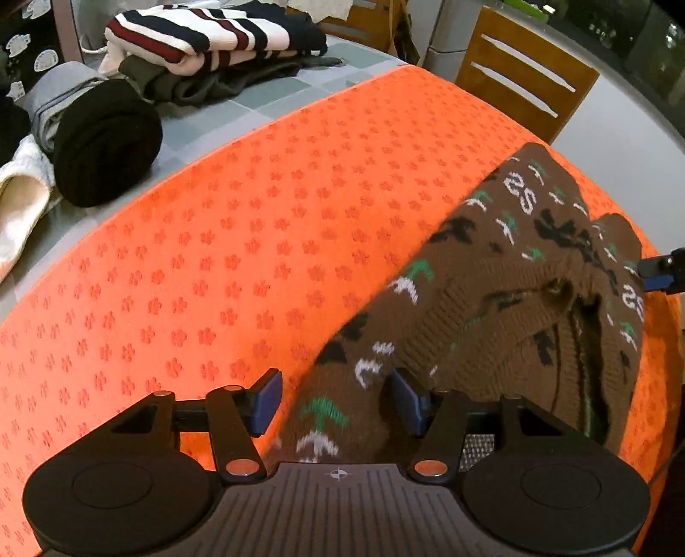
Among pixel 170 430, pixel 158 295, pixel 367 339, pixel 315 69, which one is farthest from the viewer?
pixel 315 69

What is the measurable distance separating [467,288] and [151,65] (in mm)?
401

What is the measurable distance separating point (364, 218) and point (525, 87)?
3.164 ft

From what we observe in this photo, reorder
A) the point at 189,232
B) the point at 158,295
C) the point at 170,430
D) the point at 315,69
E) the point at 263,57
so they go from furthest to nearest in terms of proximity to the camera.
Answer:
1. the point at 315,69
2. the point at 263,57
3. the point at 189,232
4. the point at 158,295
5. the point at 170,430

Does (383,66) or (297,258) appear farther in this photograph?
(383,66)

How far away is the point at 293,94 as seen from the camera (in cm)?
31.9

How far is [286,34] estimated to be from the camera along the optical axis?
28.4cm

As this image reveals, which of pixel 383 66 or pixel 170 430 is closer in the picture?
pixel 170 430

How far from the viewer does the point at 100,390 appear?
0.498 ft

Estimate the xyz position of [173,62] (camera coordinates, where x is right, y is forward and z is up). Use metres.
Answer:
(-0.162, 0.219, 0.231)

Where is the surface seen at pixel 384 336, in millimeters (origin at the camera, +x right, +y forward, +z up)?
(24, 165, -19)

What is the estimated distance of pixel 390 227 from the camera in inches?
9.25

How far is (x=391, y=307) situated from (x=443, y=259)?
0.050m

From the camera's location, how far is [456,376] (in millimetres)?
166

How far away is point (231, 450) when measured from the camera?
65 millimetres

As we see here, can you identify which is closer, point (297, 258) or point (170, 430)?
point (170, 430)

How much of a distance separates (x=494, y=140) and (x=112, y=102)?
409 millimetres

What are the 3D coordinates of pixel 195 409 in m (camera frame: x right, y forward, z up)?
(-0.042, 0.084, -0.033)

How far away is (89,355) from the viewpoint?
0.523 feet

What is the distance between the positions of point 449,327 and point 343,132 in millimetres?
222

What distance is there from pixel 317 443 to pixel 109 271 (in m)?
0.185

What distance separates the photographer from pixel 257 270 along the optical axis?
8.04 inches

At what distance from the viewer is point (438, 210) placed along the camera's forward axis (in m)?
0.251
